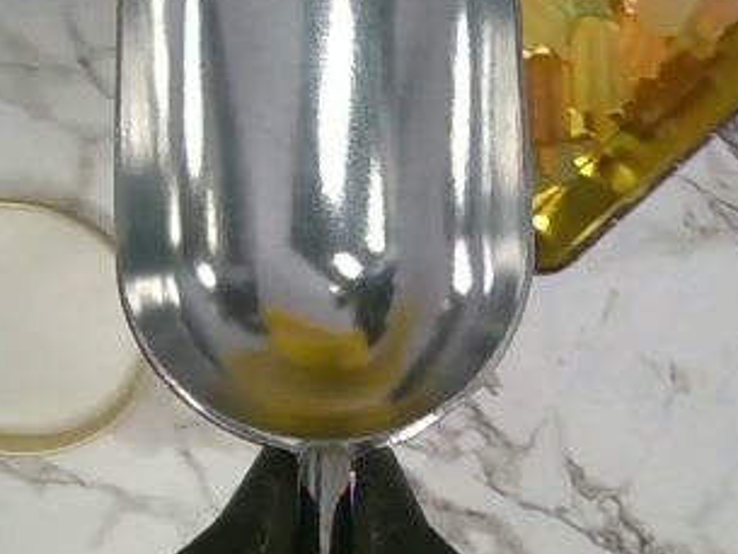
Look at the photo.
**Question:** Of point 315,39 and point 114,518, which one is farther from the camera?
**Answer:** point 114,518

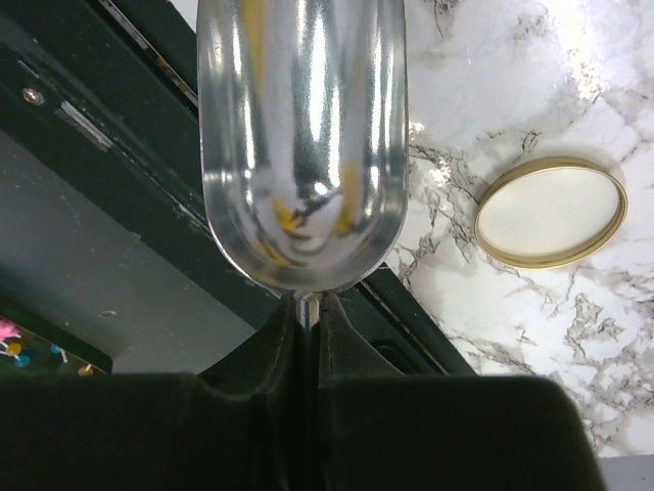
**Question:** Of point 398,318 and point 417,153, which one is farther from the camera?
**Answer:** point 398,318

